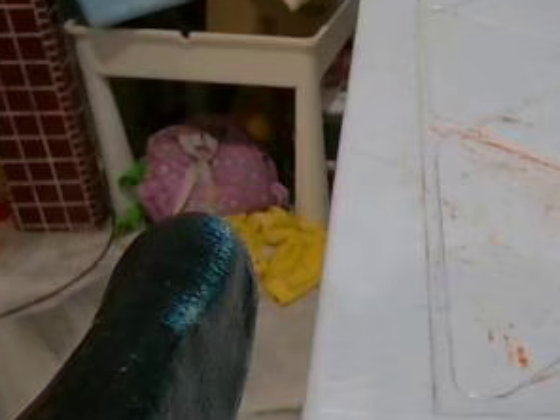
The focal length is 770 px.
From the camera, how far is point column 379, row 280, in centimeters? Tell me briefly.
Estimated at 21.9 centimetres.
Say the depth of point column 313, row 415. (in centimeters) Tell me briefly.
17.9 centimetres, roughly.
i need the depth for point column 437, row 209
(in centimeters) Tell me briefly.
It's 24.9 centimetres away.
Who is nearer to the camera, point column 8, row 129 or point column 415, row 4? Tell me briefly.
Going with point column 415, row 4.
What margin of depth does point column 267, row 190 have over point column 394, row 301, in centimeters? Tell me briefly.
Point column 267, row 190 is 122.7 centimetres farther back.
